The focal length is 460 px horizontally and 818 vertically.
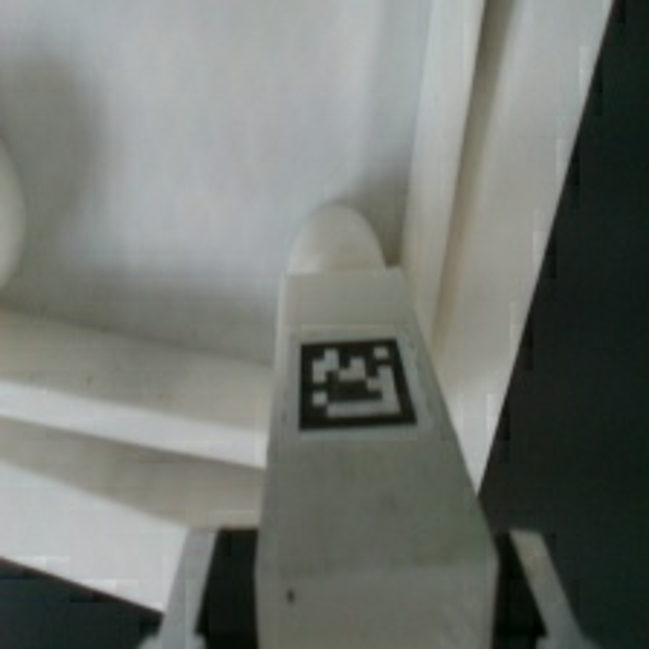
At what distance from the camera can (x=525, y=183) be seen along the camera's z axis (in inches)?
4.63

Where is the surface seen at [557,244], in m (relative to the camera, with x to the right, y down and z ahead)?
(0.076, -0.014, 0.153)

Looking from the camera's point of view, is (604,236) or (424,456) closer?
(424,456)

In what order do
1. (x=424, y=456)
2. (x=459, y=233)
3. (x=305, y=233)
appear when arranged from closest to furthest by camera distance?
(x=424, y=456) < (x=459, y=233) < (x=305, y=233)

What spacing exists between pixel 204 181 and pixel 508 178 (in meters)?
0.088

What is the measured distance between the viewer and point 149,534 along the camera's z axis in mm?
142

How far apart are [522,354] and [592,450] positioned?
3.9 centimetres

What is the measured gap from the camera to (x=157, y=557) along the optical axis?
5.65 inches

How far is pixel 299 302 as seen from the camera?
0.334 feet

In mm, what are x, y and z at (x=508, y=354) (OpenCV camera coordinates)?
(50, 6, 128)

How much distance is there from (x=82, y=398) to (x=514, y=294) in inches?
4.85

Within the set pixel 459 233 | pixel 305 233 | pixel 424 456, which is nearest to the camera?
pixel 424 456

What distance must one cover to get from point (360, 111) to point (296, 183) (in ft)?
0.076

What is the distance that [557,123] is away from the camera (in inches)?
4.49

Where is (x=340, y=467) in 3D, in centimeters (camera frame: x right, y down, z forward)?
(0.2, 1.3, 7.1)

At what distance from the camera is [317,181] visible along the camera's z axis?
143 millimetres

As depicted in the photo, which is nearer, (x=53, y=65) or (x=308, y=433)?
(x=308, y=433)

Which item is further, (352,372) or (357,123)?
(357,123)

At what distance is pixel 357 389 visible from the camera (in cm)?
8.3

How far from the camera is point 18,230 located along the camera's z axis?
0.140 m

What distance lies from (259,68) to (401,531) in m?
0.096

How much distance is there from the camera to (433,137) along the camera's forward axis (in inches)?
5.02

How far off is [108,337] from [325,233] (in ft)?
0.241
